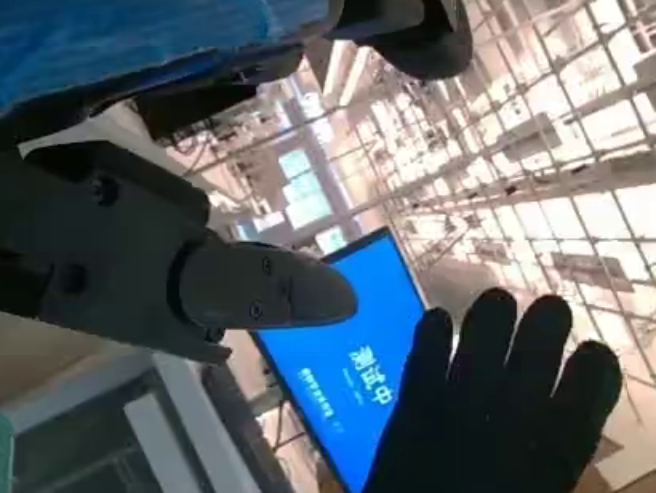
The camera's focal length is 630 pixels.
Which one is more distant from the lens: the spot at (647, 133) or the spot at (269, 474)? -> spot at (647, 133)
Which one is more distant from the lens: the spot at (372, 216) or the spot at (76, 436)? -> spot at (372, 216)
Which one is more distant from the lens: the spot at (618, 55) or the spot at (421, 210)? -> spot at (421, 210)
Compute the depth of the spot at (474, 200) in camera coordinates. Answer in centimetres. -> 593
In the actual world, the spot at (647, 133) is how far from the spot at (474, 200) (centimetres)? -> 242
Estimate, in the real 3D scene, the distance from the spot at (618, 55) to the spot at (76, 436). Answer in centimetres. -> 343
